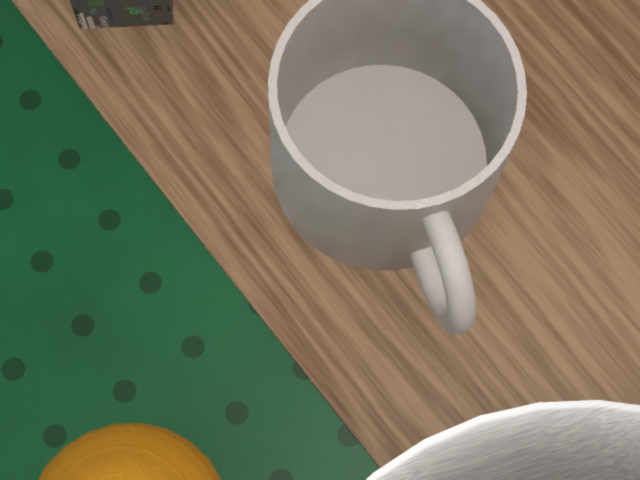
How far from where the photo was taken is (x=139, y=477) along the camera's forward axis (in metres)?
0.408

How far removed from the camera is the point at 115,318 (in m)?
0.486

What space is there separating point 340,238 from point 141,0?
0.124 meters

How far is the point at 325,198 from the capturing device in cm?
43.0

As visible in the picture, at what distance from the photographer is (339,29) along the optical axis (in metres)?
0.471

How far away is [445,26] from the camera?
1.528 ft

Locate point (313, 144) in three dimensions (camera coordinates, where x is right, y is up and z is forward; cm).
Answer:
(-0.3, 3.7, 50.0)

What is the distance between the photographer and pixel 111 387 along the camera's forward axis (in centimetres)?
47.8

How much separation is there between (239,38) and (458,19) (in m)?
0.102

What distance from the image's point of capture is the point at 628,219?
19.63 inches

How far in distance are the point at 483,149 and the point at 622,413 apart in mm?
115

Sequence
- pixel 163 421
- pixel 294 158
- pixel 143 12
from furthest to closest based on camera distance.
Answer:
pixel 143 12 → pixel 163 421 → pixel 294 158

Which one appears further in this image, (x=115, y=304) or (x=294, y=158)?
(x=115, y=304)

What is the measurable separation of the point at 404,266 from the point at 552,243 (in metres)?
0.059

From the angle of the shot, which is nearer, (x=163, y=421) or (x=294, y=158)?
(x=294, y=158)

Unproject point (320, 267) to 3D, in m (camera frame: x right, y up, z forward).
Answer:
(0.000, -0.010, 0.490)

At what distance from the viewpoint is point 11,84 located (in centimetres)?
51.2
